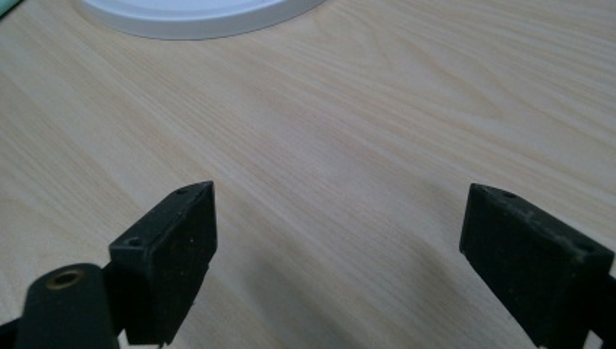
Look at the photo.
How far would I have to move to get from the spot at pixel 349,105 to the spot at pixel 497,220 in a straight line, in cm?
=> They're about 9.0 centimetres apart.
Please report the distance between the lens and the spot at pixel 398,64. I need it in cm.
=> That's 16.2 centimetres.
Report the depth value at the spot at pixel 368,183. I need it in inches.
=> I'd estimate 5.1 inches.
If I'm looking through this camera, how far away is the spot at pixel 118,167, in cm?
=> About 13.8 centimetres.
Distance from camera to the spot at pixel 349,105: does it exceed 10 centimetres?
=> Yes.
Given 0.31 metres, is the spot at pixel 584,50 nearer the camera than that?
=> Yes.
